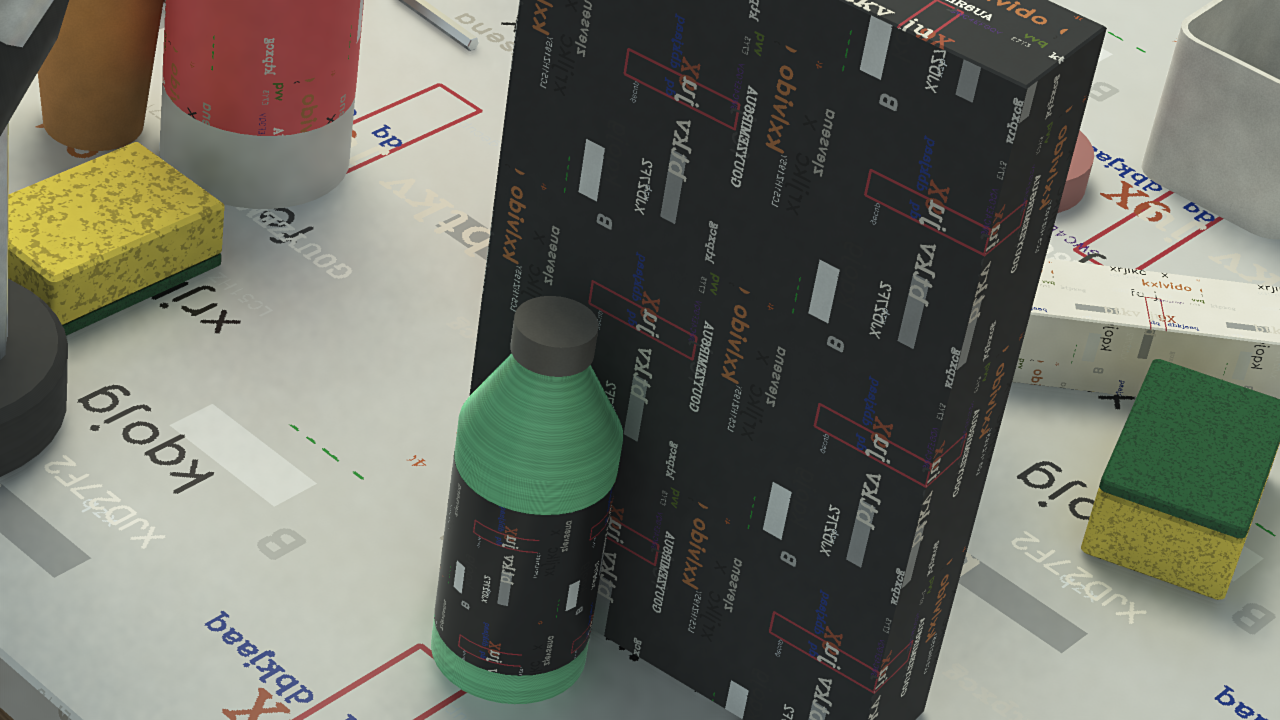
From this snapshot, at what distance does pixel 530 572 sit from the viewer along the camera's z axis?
42.51 inches

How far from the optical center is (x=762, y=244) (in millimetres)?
1016

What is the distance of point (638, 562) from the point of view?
112.5cm

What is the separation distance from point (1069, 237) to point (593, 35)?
46.1 centimetres

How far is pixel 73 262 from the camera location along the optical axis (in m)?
1.244

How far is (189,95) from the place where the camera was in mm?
1325

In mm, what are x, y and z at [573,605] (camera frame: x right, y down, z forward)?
(-25, 91, 1100)

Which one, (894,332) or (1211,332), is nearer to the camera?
(894,332)

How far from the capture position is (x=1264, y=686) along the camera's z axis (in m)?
1.185

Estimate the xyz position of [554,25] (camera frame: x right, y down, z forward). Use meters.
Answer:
(-0.030, -0.116, 1.028)

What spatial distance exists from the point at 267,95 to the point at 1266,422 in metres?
0.456

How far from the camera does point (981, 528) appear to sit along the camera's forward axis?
4.066ft

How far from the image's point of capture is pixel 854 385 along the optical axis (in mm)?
1020

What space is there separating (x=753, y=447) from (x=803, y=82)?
0.151m

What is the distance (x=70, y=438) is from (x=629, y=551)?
0.805 feet

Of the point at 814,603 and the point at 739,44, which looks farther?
the point at 814,603

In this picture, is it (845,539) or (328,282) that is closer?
(845,539)
